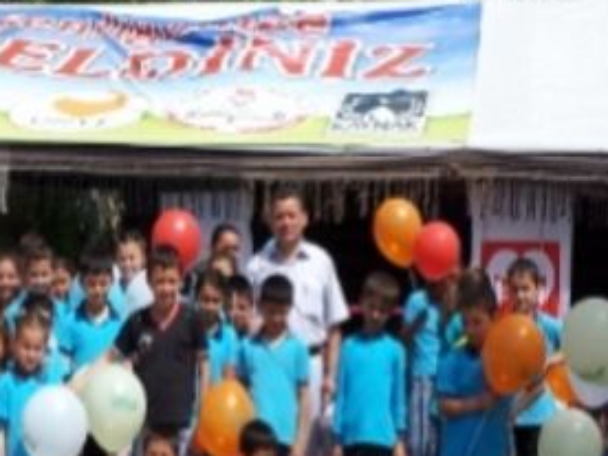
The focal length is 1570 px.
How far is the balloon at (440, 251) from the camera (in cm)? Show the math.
Edges: (436, 219), (436, 282)
Actual size ~ 36.2 cm
Apparent size = 282 - 219 = 63 px
Depth = focal length * actual size / apparent size = 1570 * 36.2 / 63 = 902.1 cm
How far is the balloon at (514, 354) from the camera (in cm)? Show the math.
Edges: (514, 312), (514, 395)
Actual size ~ 37.4 cm
Apparent size = 395 - 312 = 83 px
Depth = focal length * actual size / apparent size = 1570 * 37.4 / 83 = 707.4 cm
